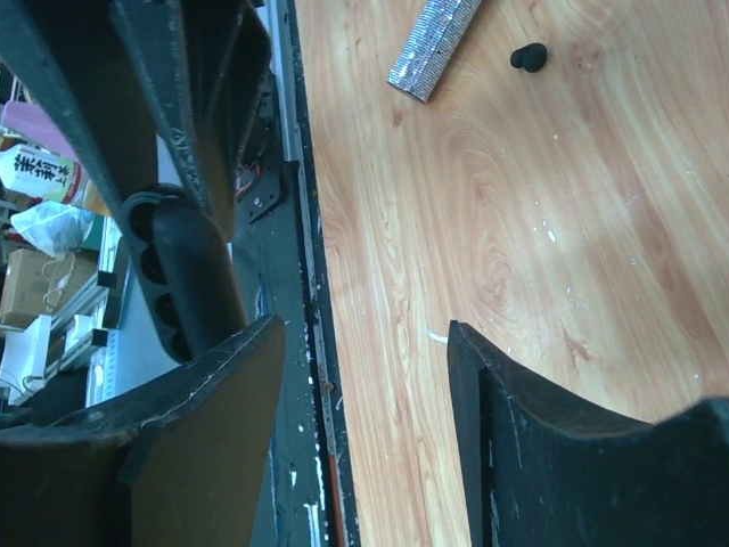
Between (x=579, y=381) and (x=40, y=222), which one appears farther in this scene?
(x=40, y=222)

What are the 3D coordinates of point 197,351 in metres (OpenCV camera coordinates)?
(-0.053, 0.025, 0.159)

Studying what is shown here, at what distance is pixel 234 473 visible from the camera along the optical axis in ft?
0.340

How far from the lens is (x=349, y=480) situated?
40.0 cm

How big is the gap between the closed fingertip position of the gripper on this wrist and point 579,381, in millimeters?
189

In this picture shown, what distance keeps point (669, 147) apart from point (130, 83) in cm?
27.7

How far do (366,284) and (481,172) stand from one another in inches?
5.37

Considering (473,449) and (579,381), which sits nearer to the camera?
(473,449)

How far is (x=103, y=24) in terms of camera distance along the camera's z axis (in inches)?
6.32

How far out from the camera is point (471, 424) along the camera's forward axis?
0.107 metres

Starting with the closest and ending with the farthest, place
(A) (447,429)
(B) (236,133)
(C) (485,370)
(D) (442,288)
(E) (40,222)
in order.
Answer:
(C) (485,370) → (B) (236,133) → (A) (447,429) → (D) (442,288) → (E) (40,222)

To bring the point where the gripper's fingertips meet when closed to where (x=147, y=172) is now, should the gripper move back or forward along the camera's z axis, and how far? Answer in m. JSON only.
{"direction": "forward", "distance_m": 0.026}

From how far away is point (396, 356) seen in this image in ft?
1.263

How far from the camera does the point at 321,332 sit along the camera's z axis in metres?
0.461

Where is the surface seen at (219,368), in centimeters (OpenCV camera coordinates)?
(-3.0, 2.0, 10.2)

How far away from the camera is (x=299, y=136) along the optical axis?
561 millimetres

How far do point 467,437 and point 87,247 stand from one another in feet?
12.019

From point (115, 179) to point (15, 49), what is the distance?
0.042m

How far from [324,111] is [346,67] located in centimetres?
5.1

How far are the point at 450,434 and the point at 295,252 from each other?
256 millimetres

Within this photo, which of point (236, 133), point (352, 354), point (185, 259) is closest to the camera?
point (185, 259)

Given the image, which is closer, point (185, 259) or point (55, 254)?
point (185, 259)

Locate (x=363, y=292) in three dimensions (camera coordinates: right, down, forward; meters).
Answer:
(0.000, 0.016, 0.428)

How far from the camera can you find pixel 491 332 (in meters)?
0.330

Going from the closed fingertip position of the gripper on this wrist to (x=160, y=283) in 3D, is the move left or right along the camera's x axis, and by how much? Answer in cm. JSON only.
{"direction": "left", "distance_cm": 6.5}

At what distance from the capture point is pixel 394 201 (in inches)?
16.71

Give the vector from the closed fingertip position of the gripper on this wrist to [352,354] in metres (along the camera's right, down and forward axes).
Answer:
(-0.010, 0.053, 0.271)
